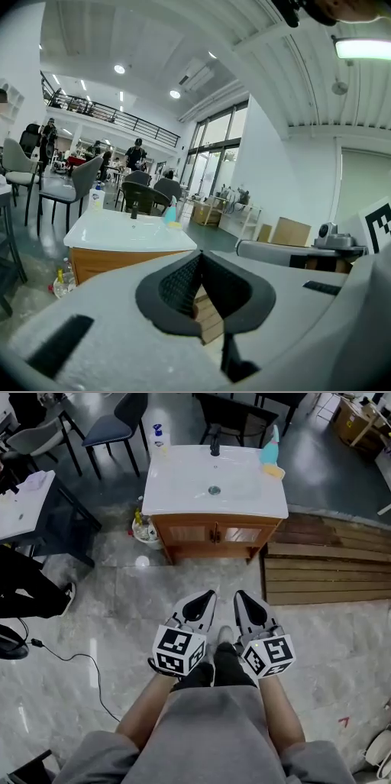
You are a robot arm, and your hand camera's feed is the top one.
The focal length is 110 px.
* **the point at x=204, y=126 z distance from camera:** 16.3 ft
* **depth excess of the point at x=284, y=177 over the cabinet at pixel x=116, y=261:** 5.0 ft
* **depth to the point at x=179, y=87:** 13.3 ft
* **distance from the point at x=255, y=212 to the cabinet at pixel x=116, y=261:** 7.6 ft
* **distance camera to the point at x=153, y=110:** 17.5 ft
